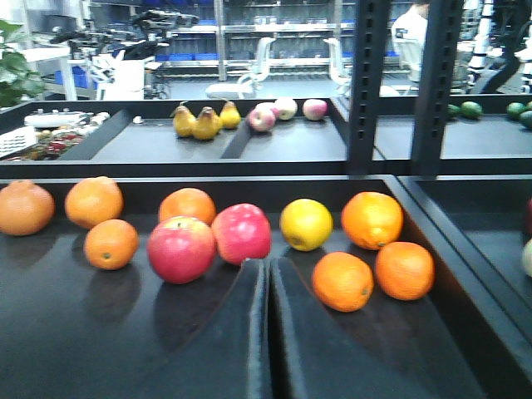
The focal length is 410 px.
Input: Looking at the picture, what's the actual width of the yellow fruit at (305,220)?
a) 8.2 centimeters b) 4.8 centimeters
Output: a)
